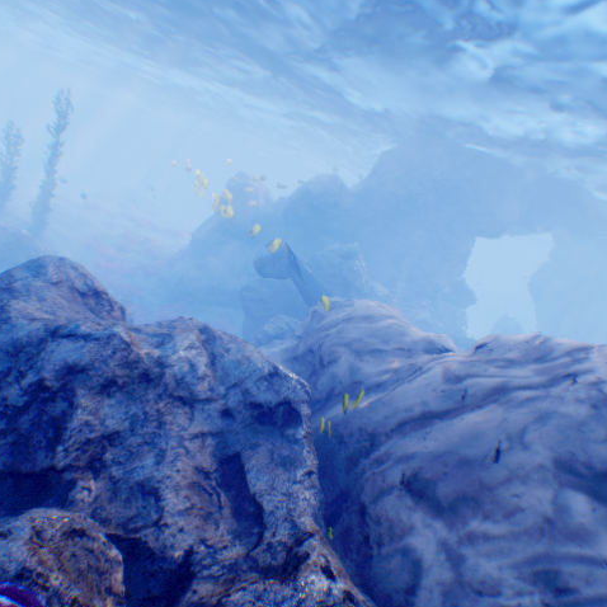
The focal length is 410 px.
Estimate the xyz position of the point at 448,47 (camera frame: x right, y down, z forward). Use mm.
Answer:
(5038, -8896, 14193)

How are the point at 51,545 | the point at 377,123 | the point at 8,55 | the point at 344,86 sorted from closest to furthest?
the point at 51,545 → the point at 344,86 → the point at 377,123 → the point at 8,55

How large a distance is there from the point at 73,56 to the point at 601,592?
2104 inches

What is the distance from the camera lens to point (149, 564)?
3670 millimetres

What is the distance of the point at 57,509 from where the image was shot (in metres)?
3.22

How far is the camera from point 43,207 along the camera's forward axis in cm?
2152

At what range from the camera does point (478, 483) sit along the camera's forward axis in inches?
158

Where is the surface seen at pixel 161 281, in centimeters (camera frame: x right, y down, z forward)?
(-890, -141, 2527)

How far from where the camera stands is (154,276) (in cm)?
2525

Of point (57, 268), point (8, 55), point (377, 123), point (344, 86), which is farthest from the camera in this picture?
point (8, 55)

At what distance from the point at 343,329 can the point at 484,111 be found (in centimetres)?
1536

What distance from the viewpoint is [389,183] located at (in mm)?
24891

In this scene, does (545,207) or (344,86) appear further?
(545,207)

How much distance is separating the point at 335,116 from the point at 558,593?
29.6m

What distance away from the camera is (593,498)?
3.55 meters

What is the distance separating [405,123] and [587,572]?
83.1 ft

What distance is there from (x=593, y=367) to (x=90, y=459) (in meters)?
5.62

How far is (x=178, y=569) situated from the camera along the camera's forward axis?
3.70 metres

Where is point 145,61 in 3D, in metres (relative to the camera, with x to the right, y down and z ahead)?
(-12.67, -19.36, 32.05)

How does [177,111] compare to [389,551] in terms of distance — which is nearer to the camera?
[389,551]

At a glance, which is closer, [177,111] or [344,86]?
[344,86]

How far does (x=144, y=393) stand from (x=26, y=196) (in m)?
33.2

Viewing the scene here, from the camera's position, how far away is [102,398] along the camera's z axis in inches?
174
